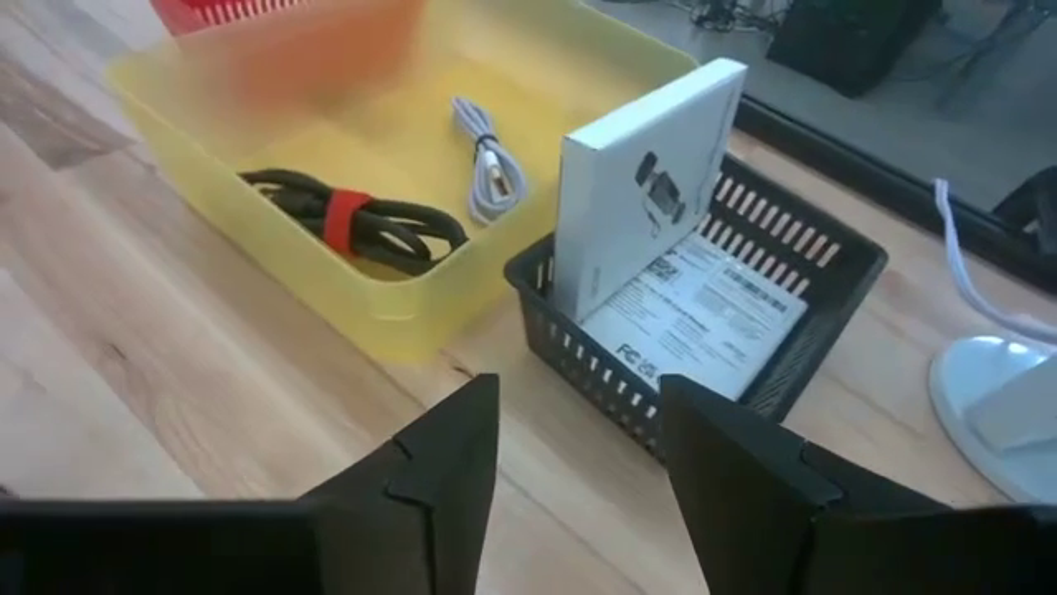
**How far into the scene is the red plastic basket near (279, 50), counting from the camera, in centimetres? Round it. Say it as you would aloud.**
Twenty-nine centimetres.

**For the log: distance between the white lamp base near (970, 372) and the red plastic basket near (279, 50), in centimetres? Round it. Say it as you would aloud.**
Forty centimetres.

